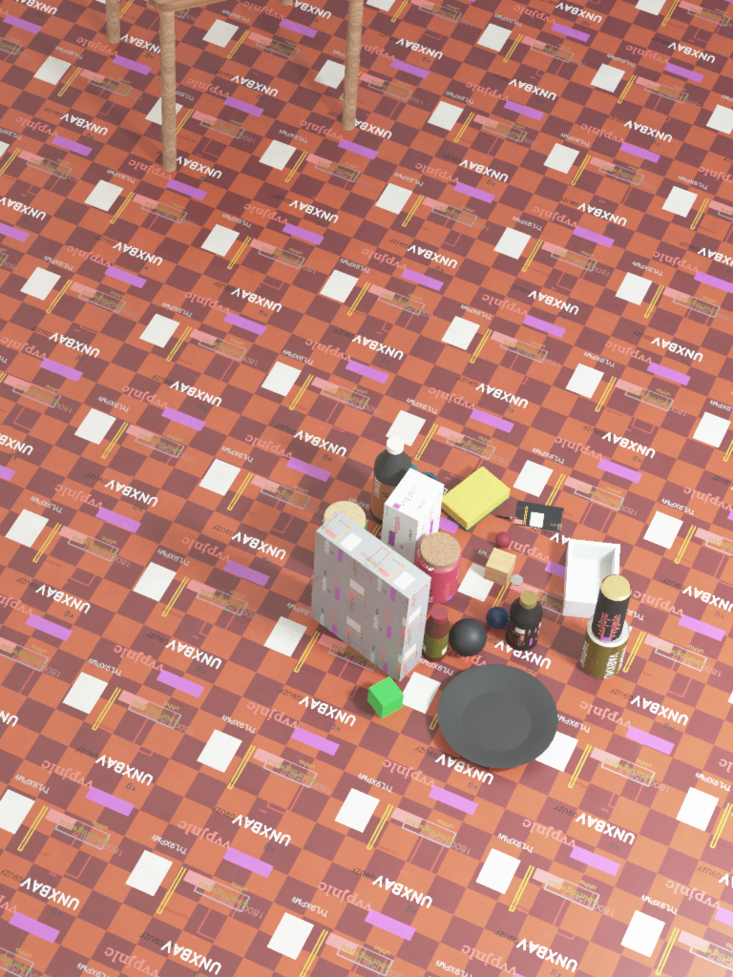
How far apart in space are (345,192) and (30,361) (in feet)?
2.45

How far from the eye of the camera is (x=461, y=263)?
4998mm

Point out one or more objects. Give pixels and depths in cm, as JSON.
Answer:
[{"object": "cube", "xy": [499, 567], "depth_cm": 452.8}, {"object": "jar", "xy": [440, 565], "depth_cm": 442.9}]

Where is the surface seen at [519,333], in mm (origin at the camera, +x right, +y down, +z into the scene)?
(293, -297, 4902)

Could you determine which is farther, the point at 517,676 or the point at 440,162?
the point at 440,162

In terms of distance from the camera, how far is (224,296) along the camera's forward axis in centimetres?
491.9

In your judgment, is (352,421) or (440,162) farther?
(440,162)

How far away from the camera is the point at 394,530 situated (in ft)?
14.71

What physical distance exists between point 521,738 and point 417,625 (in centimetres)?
26.8

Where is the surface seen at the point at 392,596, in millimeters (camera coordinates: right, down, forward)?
(44, 180, 4247)

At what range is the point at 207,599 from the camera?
177.44 inches

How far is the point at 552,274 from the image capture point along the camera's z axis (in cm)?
499.4

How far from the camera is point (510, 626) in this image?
444.2cm

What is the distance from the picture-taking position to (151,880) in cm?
417.9

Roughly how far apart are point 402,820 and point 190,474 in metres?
0.80

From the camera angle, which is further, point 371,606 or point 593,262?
point 593,262

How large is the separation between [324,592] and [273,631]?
13.5cm

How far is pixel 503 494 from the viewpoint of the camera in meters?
4.64
